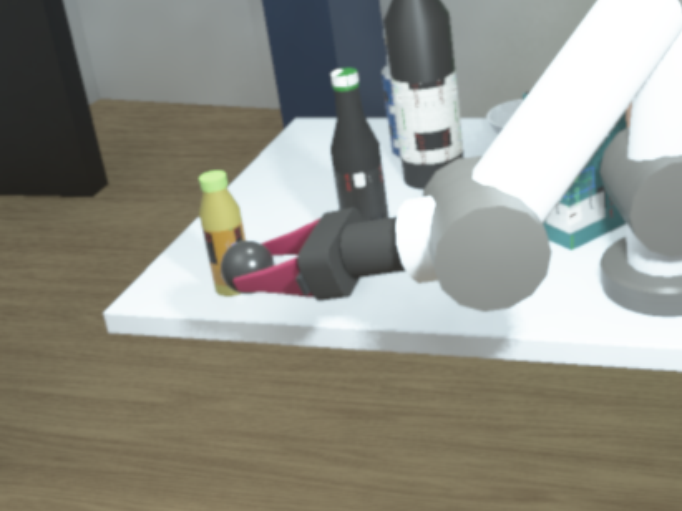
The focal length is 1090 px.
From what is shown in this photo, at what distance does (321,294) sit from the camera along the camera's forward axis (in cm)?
107.0

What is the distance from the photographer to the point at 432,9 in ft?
4.516

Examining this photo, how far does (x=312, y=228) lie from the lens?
112.2cm

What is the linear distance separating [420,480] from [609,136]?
114.7cm

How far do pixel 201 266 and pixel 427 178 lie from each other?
1.082 ft

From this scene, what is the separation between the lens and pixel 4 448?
2.530 metres

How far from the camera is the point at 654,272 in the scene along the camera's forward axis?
112.9cm

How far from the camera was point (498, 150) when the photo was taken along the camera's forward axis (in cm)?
99.3

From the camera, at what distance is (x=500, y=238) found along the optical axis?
95.5cm

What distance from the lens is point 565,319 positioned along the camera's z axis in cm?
114.6

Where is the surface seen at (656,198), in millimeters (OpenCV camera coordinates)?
(313, -57, 1063)

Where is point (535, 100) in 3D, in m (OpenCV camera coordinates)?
(0.180, -0.144, 0.991)

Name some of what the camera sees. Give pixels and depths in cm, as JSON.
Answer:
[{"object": "bottle", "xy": [219, 224], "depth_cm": 125.0}]
